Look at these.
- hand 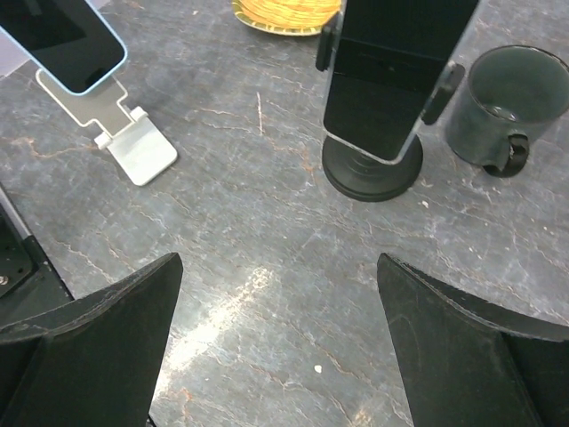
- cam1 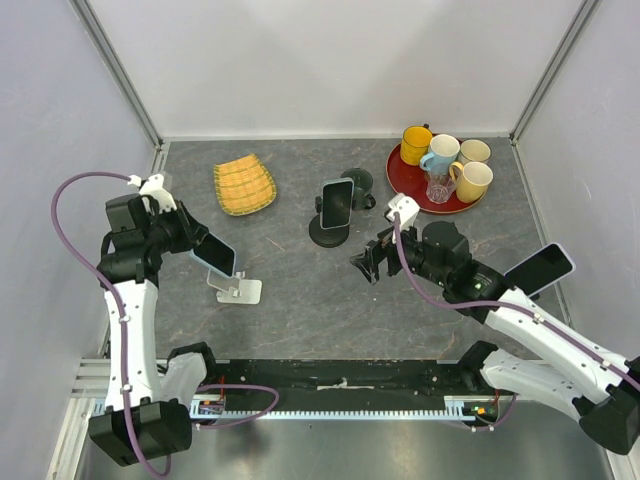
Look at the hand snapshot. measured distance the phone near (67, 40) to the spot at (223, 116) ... 7in
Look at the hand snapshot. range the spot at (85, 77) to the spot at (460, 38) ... 14in
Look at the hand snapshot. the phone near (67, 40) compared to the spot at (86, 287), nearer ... The phone near (67, 40)
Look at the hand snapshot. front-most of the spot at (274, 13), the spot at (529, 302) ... The spot at (529, 302)
